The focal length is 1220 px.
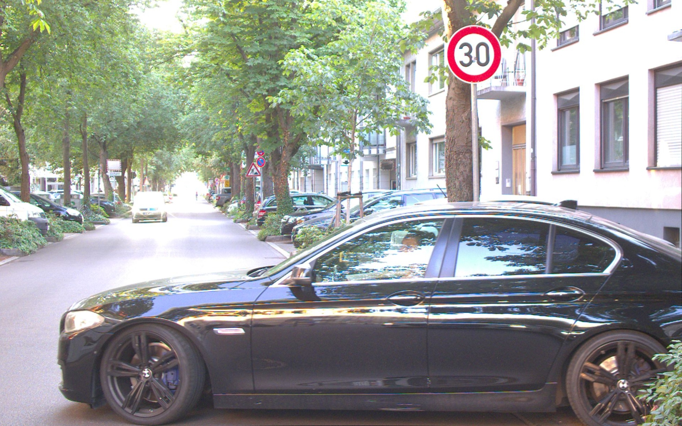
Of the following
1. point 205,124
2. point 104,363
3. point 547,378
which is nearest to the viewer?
point 547,378

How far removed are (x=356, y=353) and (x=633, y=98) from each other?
1919cm

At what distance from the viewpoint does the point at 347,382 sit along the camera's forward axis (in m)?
7.60

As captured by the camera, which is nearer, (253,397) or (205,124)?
(253,397)

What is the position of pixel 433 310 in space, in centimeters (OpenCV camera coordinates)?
(58, 63, 749)

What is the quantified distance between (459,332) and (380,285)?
62 cm

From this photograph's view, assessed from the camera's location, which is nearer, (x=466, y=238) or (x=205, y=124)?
(x=466, y=238)

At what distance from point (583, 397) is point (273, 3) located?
109ft

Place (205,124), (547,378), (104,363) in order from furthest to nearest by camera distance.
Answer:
(205,124), (104,363), (547,378)

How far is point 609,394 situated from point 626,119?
67.2ft

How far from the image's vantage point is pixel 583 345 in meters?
7.34

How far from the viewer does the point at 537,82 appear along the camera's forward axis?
3214cm

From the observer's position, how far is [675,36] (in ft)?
75.1

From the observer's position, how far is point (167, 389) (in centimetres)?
775

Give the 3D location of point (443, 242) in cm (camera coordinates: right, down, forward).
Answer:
(67, 22, 780)

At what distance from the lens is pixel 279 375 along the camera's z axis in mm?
7726

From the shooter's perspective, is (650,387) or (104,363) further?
(104,363)

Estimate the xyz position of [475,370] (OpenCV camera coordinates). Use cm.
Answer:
(85, 100, 754)

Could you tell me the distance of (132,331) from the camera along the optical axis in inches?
309

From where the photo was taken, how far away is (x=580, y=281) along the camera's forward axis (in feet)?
29.1

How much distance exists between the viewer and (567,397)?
7.75m

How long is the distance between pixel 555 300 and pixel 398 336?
38.7 inches

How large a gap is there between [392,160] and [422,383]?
50.2 metres
